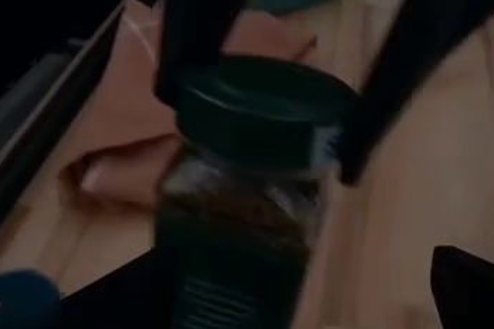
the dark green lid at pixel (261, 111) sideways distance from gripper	1.1cm left
